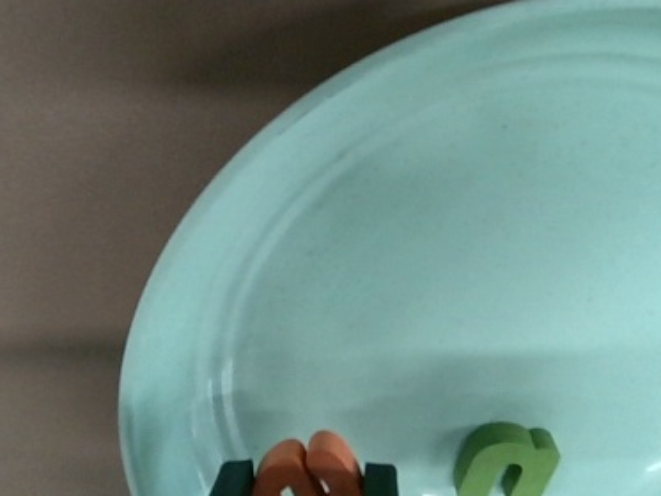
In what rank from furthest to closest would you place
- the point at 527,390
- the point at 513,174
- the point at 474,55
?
the point at 527,390
the point at 513,174
the point at 474,55

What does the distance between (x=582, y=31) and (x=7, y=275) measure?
5.41 inches

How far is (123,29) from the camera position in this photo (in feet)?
0.461

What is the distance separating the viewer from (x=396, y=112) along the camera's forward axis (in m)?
0.137

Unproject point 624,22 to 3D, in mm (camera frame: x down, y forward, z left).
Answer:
(-41, 121, -53)

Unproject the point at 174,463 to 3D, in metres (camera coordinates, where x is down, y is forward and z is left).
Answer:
(0.051, 0.163, 0.037)

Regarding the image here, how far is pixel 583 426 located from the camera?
181 millimetres

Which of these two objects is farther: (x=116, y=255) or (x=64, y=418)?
(x=64, y=418)

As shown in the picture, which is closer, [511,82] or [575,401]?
[511,82]

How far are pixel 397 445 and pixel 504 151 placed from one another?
0.084 m

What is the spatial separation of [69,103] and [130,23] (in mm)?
22

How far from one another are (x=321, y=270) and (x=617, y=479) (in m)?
0.107

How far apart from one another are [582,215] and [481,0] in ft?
0.174

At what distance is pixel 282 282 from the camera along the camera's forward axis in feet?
0.518

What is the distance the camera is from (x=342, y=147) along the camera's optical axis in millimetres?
140

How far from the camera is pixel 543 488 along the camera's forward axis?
7.12 inches

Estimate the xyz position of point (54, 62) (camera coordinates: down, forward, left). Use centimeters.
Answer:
(-3.8, 14.3, 5.7)

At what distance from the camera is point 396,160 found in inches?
5.77

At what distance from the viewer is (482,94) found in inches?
5.49

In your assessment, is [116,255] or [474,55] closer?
[474,55]

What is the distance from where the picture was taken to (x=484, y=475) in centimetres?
17.9

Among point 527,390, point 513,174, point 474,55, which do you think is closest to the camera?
point 474,55

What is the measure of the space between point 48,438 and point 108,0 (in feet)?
0.381
